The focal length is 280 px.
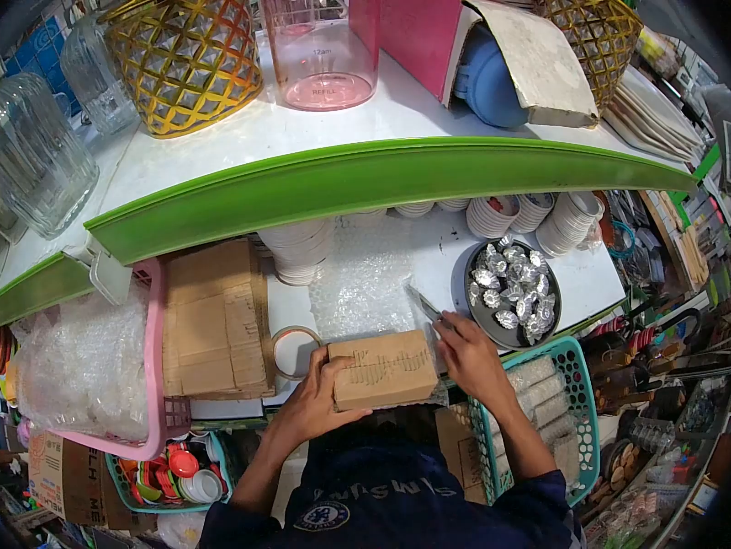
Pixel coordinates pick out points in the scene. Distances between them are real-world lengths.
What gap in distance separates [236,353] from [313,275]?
187mm

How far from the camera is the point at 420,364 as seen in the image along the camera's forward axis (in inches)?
13.42

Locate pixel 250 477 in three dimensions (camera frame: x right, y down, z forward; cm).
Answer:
(-16.3, 29.9, 30.5)

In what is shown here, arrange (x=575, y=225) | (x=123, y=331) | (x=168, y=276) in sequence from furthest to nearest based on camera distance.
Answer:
1. (x=575, y=225)
2. (x=168, y=276)
3. (x=123, y=331)

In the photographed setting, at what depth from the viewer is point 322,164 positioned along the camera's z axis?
0.119 metres

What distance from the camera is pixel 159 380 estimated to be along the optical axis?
27.0 cm

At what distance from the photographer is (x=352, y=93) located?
0.507ft

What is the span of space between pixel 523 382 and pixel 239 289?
63.8 cm

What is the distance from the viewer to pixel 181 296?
12.85 inches

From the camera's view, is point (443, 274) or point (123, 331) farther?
point (443, 274)

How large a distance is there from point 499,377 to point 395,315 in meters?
0.196

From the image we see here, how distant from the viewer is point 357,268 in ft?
1.449

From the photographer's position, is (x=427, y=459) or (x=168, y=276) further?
(x=427, y=459)

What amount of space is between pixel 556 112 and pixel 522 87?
0.028m

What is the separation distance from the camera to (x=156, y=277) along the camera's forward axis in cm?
32.8

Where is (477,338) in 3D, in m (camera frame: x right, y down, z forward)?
(0.163, 0.093, 0.378)

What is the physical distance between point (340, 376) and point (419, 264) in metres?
0.259

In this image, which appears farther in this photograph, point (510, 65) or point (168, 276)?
point (168, 276)

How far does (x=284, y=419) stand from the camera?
0.322 m

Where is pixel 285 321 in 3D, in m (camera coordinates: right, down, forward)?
(-0.132, 0.078, 0.447)

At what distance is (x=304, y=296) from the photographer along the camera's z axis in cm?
47.6

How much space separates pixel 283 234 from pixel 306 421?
0.835 ft

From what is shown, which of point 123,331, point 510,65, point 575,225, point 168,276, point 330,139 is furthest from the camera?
point 575,225
